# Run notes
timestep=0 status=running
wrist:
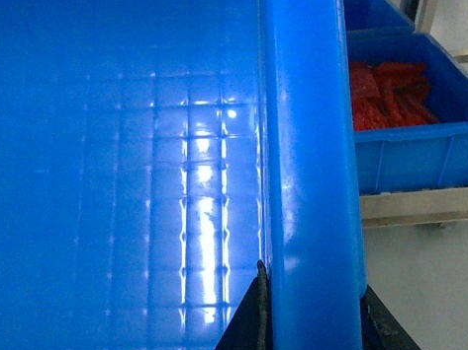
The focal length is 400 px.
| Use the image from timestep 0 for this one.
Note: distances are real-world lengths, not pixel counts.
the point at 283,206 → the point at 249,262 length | 147 mm |
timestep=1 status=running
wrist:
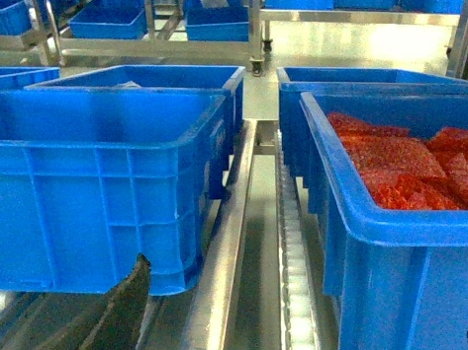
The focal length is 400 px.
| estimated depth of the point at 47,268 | 397 mm |
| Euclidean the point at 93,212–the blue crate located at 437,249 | 288 mm |
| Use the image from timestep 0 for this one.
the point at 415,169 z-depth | 819 mm |
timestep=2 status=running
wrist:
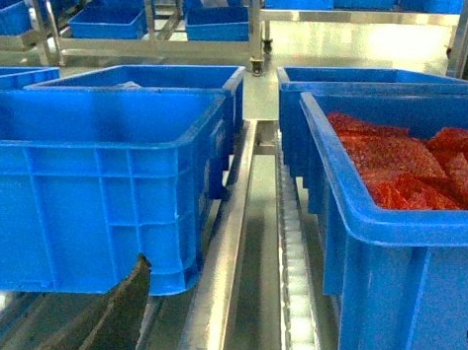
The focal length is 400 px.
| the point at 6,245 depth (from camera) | 391 mm |
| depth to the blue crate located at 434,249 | 211 mm |
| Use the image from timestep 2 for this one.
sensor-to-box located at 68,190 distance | 362 mm |
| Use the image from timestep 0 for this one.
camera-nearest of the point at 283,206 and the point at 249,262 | the point at 283,206 |
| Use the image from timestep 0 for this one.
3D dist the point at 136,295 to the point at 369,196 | 733 mm |
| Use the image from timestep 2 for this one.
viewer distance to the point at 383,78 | 1037 mm |
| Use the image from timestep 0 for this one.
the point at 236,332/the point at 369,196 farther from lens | the point at 369,196 |
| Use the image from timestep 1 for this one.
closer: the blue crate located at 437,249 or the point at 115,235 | the blue crate located at 437,249 |
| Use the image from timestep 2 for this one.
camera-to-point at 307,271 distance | 451 mm |
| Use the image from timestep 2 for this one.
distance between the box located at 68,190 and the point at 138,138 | 336 mm |
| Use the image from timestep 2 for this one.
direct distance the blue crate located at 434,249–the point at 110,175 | 262 mm |
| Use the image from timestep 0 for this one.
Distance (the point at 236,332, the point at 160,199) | 173 mm |
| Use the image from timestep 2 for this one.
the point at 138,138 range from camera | 689 mm |
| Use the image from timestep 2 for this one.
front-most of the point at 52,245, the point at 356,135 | the point at 52,245 |
